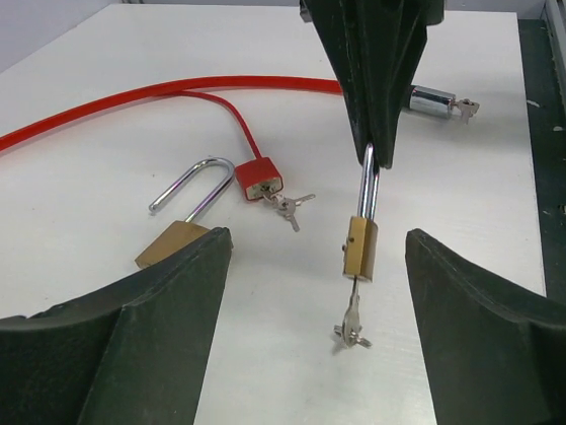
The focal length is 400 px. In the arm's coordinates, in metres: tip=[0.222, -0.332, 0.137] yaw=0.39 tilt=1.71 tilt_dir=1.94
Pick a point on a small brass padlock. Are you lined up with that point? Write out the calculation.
Small brass padlock: pixel (361, 245)
Spot straight below the gripper: (335, 373)
Gap right in the image ≈ 0.018 m
Gap up in the image ≈ 0.011 m
Image right, in the arm's axes = (cos(yaw), sin(yaw)) = (cos(0.39), sin(0.39)) = (0.925, 0.380)
Image up, in the arm's axes = (-sin(yaw), cos(yaw)) = (-0.380, 0.925)
Move = gap right × image right + gap up × image up = 0.018 × (0.925, 0.380) + 0.011 × (-0.380, 0.925) = (0.012, 0.017) m
Goal = tip + move = (0.222, -0.332) + (0.012, 0.017) = (0.234, -0.315) m
Length of the move = √(0.012² + 0.017²) = 0.021 m
Lined up (within 0.02 m)? 0.021 ≥ 0.02, so no
